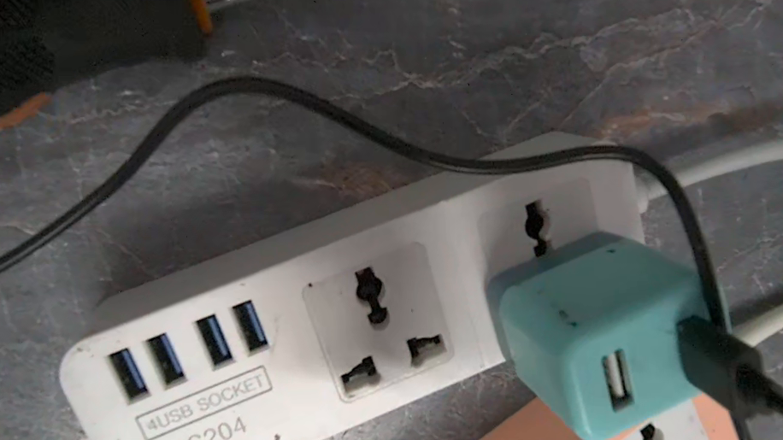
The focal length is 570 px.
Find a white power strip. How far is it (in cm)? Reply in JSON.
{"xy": [261, 350], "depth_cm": 14.8}
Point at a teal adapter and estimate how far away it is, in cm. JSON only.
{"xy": [591, 308], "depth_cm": 12.3}
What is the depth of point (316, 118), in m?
0.167
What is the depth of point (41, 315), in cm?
16.1
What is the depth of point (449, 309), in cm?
15.7
